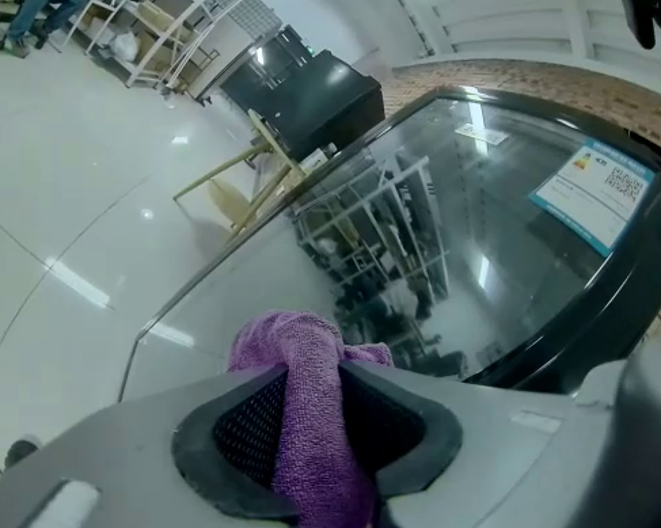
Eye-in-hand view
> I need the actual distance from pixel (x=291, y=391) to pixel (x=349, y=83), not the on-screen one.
Close to 101.9 cm.
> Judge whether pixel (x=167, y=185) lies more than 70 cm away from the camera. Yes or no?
Yes.
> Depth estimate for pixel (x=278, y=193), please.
166.4 cm or so.
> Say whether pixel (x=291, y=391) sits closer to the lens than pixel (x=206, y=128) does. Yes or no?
Yes.
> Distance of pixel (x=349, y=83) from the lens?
Looks like 68.7 cm.
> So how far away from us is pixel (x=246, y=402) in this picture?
About 6.4 cm from the camera.
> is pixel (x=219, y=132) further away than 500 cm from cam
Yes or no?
No.
